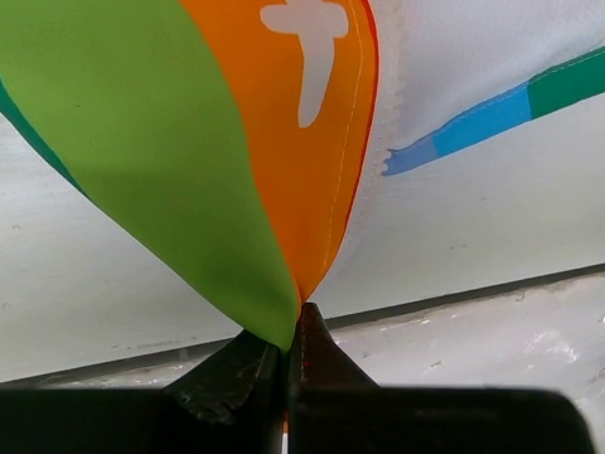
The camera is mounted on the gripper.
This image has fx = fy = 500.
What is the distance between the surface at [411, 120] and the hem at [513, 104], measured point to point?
3.7cm
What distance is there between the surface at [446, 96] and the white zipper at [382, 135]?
approx 2.6cm
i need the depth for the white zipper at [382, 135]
Maybe 18.1cm.
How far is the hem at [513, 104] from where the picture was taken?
Roughly 17.6cm from the viewpoint.
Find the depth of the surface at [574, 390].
38.8cm from the camera.
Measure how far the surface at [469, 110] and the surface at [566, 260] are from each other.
Estimated: 14.7cm.
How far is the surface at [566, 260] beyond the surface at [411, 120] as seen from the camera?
9.9cm farther.
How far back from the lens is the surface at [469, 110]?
I'd estimate 17.6cm.
